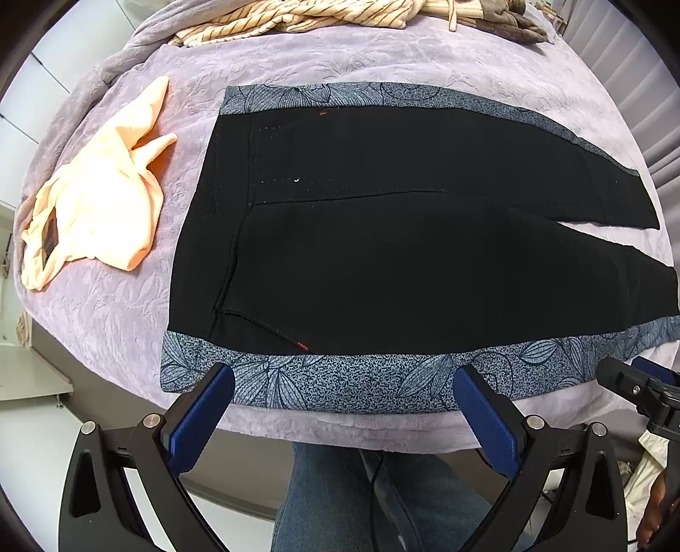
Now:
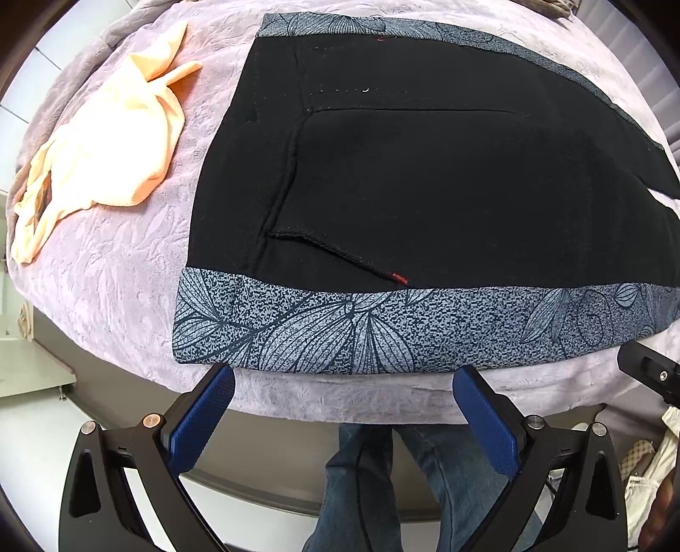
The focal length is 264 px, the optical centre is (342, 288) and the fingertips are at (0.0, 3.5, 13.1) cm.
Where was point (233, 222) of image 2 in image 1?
[196, 300]
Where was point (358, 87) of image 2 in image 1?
[293, 175]
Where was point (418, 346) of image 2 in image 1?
[308, 395]
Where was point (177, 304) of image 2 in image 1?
[162, 354]
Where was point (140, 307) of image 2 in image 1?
[138, 348]
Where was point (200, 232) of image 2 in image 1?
[176, 306]
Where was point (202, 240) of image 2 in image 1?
[177, 312]
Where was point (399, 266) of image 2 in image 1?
[305, 337]
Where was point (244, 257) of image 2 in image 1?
[203, 325]
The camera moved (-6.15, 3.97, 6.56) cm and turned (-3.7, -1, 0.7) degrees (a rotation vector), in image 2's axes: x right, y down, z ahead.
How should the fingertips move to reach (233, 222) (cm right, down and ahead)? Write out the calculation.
In image 1: (196, 300)
Lens distortion: too large to triangulate
Depth by eye ≈ 15.1 cm
Right of the camera ≈ -6.8 cm
Down from the camera ≈ -4.2 cm
Offset = (right, down, depth) - fingertips = (-6.8, -4.2, 15.1) - (0.0, 3.5, 13.1) = (-6.8, -7.7, 2.0) cm
Between the fingers? no
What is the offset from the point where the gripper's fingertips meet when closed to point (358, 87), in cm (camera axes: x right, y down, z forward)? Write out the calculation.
In image 1: (293, 175)
Lens distortion: too large to triangulate
Depth by eye ≈ 16.9 cm
Right of the camera ≈ 1.3 cm
Down from the camera ≈ -16.5 cm
Offset = (right, down, depth) - fingertips = (1.3, -16.5, 16.9) - (0.0, 3.5, 13.1) = (1.3, -20.0, 3.8) cm
Between the fingers? no
